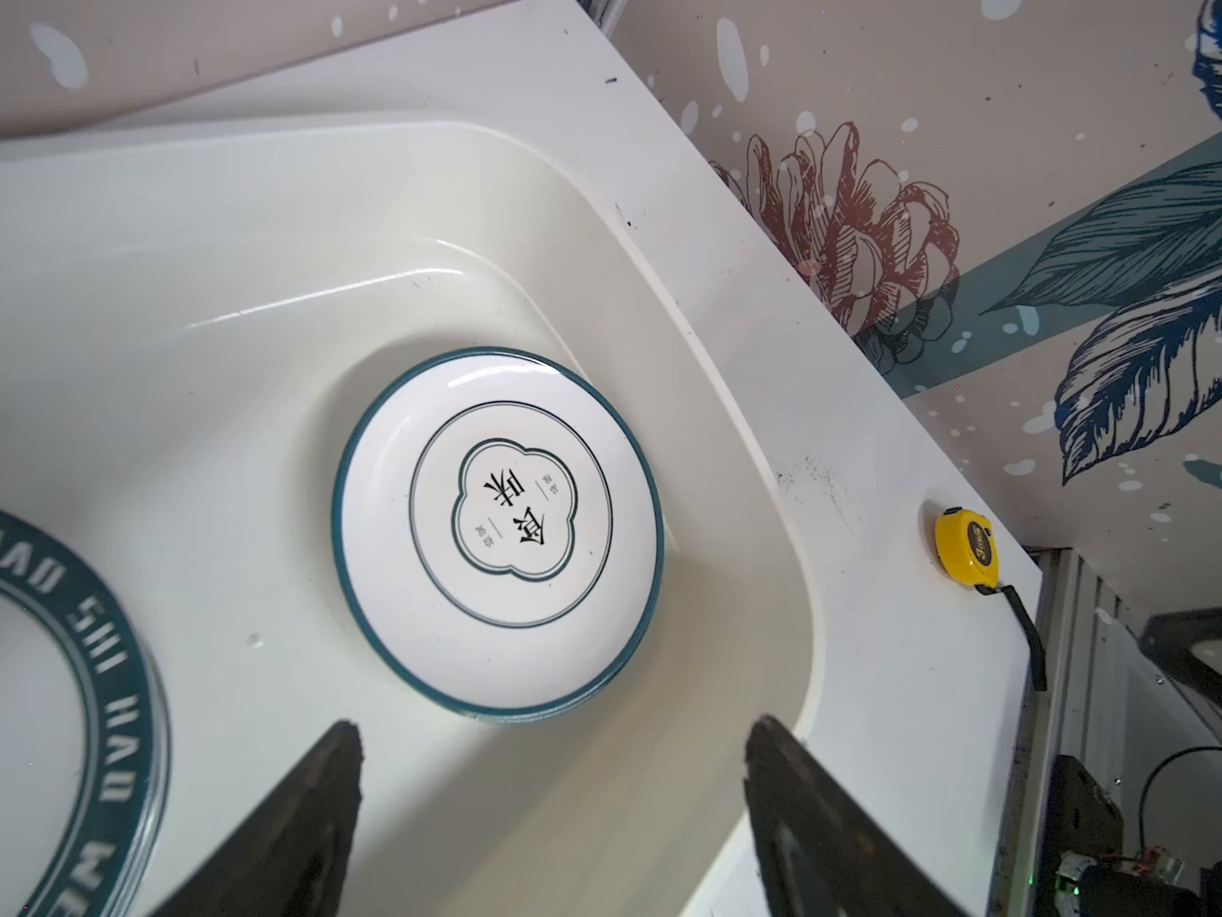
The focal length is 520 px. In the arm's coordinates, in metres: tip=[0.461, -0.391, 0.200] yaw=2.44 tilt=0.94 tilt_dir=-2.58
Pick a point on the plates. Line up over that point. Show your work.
Plates: pixel (497, 532)
Where the gripper would land: (400, 712)
Offset right in the picture: about 0.042 m
Offset up in the picture: about 0.082 m
Picture right, in the arm's axes = (cos(yaw), sin(yaw)) = (cos(2.44), sin(2.44)) = (-0.764, 0.645)
Picture up, in the arm's axes = (-sin(yaw), cos(yaw)) = (-0.645, -0.764)
Move = offset right * picture right + offset up * picture up = 0.042 * (-0.764, 0.645) + 0.082 * (-0.645, -0.764) = (-0.085, -0.036) m
Target = tip + move = (0.461, -0.391) + (-0.085, -0.036) = (0.376, -0.427) m
Length of the move = sqrt((-0.085)^2 + (-0.036)^2) = 0.092 m
Lined up already (within 0.02 m)? 0.092 >= 0.02, so no
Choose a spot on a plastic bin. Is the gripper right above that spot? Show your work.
Plastic bin: pixel (736, 444)
Where the gripper would land: (400, 712)
Offset right in the picture: about 0.146 m
Offset up in the picture: about 0.118 m
Picture right, in the arm's axes = (cos(yaw), sin(yaw)) = (cos(2.44), sin(2.44)) = (-0.764, 0.645)
Picture up, in the arm's axes = (-sin(yaw), cos(yaw)) = (-0.645, -0.764)
Move = offset right * picture right + offset up * picture up = 0.146 * (-0.764, 0.645) + 0.118 * (-0.645, -0.764) = (-0.188, 0.004) m
Target = tip + move = (0.461, -0.391) + (-0.188, 0.004) = (0.273, -0.387) m
Length of the move = sqrt((-0.188)^2 + 0.004^2) = 0.188 m
Lined up (within 0.02 m)? 0.188 >= 0.02, so no
